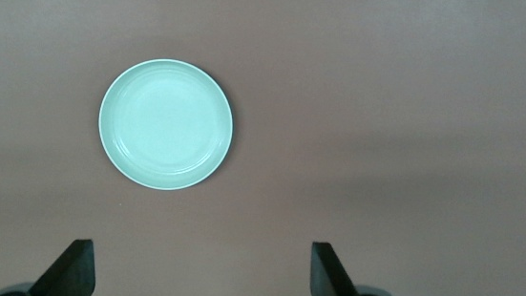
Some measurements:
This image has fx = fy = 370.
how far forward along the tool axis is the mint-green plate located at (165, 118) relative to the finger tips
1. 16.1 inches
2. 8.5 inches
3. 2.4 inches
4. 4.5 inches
1. 16.1 inches
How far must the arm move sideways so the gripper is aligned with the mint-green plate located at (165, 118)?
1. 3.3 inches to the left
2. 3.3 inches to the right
1. 3.3 inches to the left
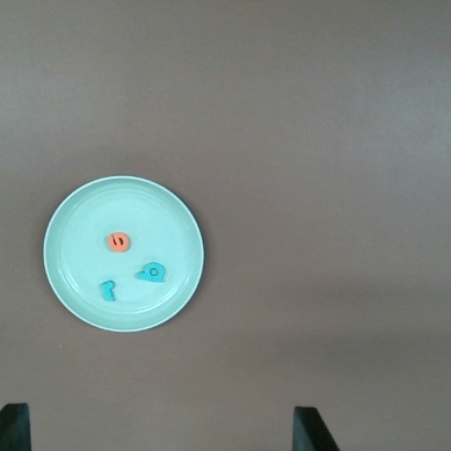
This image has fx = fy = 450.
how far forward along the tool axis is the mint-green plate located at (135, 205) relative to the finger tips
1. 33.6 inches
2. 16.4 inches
2. 16.4 inches
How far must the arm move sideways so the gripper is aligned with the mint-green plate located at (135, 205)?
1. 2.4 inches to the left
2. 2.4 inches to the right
1. 2.4 inches to the left
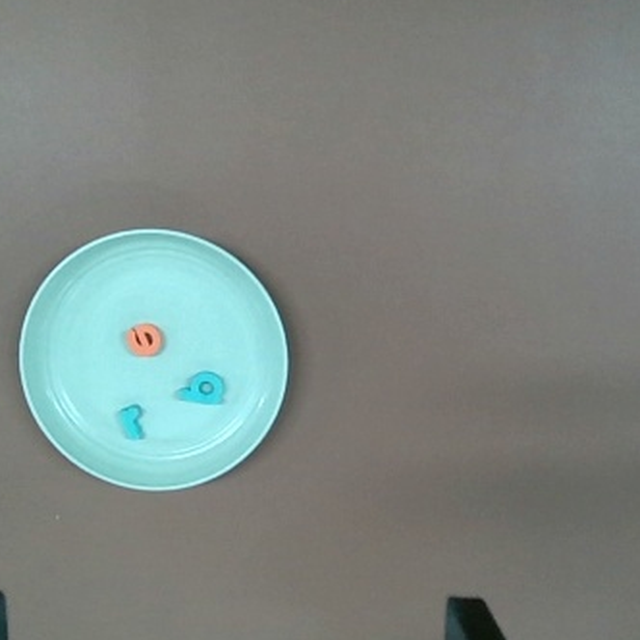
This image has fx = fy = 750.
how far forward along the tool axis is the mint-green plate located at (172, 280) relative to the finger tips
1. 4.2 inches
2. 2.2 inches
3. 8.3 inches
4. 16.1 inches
4. 16.1 inches
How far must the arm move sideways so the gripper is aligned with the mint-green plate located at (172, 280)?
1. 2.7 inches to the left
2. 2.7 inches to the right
1. 2.7 inches to the left
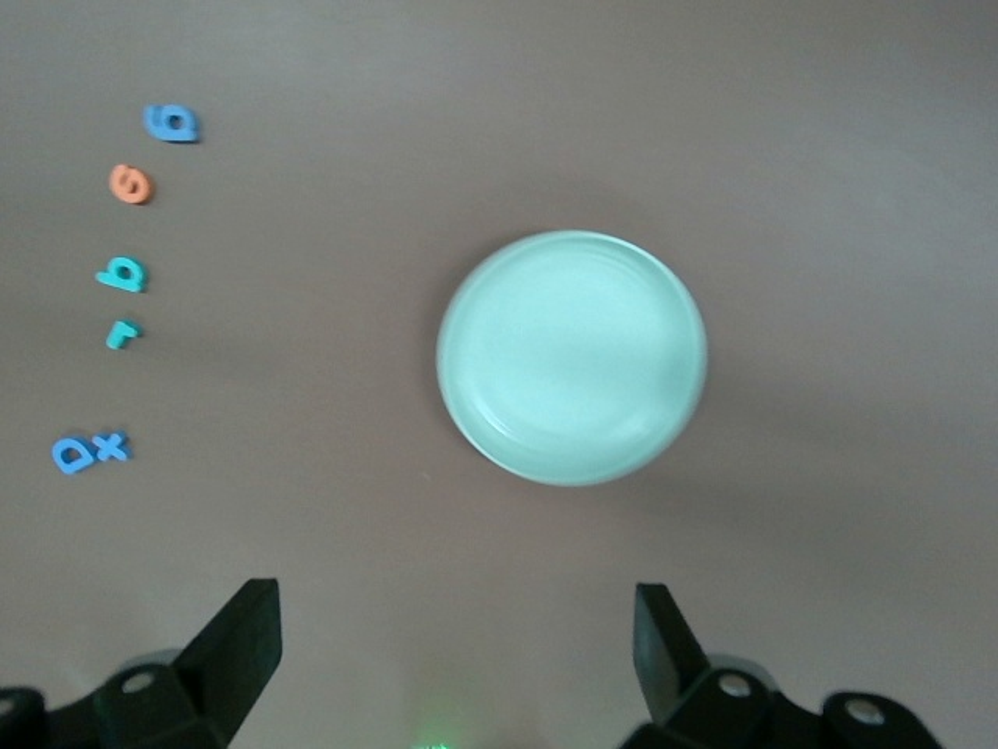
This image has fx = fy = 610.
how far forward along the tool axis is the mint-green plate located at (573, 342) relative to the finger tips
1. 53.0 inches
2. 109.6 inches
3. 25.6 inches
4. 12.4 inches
4. 12.4 inches
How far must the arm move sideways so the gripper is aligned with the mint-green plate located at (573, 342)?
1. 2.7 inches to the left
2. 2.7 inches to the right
2. 2.7 inches to the right
